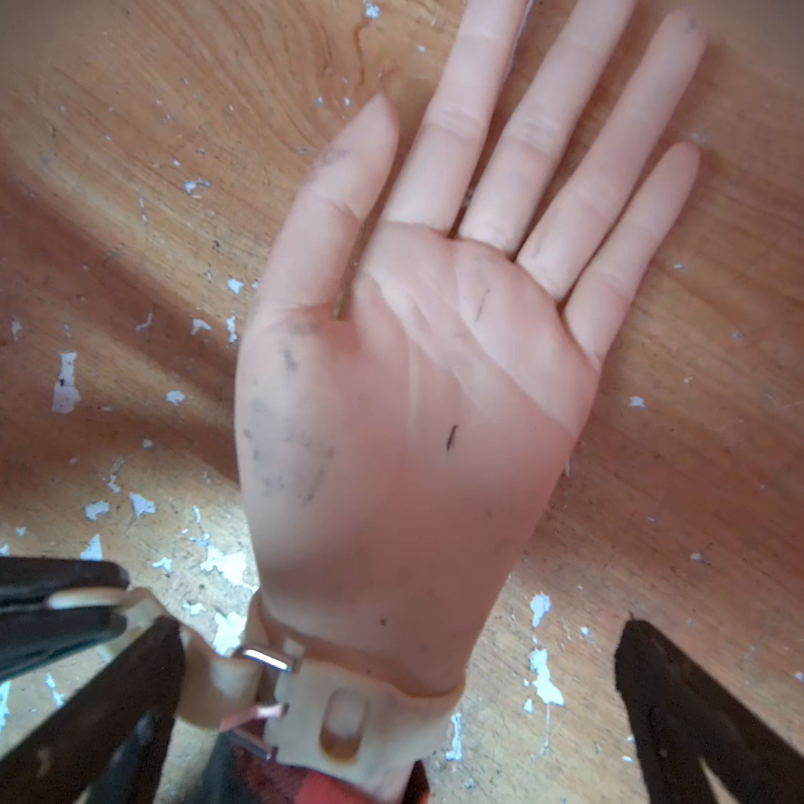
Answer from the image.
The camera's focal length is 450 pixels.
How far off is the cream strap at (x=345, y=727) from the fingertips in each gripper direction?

Left by 1.4cm, down by 2.0cm, back by 0.4cm

